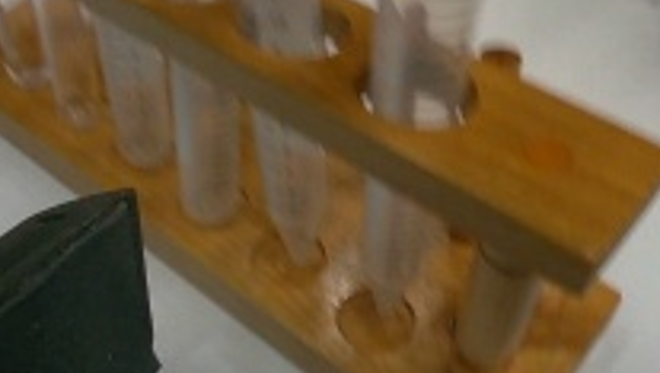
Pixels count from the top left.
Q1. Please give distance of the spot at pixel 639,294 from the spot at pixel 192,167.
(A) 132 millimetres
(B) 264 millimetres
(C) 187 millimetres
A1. (A)

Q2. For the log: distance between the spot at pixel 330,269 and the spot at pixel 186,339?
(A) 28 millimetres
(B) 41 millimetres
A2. (B)

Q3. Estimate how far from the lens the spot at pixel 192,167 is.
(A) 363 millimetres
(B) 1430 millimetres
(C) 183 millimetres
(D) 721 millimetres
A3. (C)

